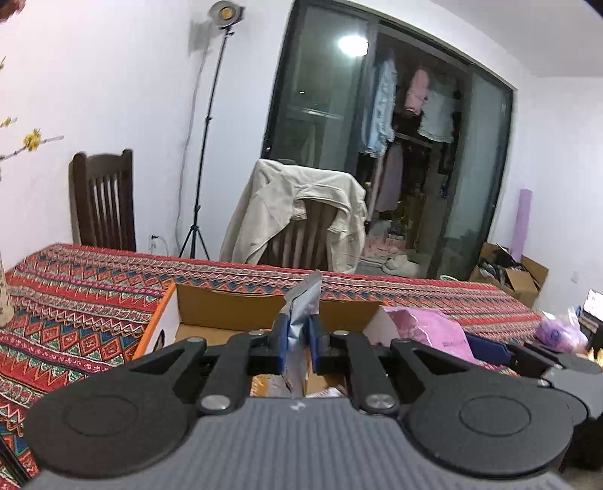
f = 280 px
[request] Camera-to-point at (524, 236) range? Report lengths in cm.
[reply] 228.5
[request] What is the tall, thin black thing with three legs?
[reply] A tripod stand
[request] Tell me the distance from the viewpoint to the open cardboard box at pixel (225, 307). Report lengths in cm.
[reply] 40.3
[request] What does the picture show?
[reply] A black robotic gripper holds a crinkly packet above an open box on a patterned tablecloth, with chairs and an open closet behind.
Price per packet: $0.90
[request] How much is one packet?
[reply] One packet costs $0.90.
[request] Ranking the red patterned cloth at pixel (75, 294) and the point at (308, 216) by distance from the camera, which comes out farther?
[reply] point at (308, 216)
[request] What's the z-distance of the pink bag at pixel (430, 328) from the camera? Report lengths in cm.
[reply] 18.8
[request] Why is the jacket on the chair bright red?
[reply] It's not red; it's off-white.
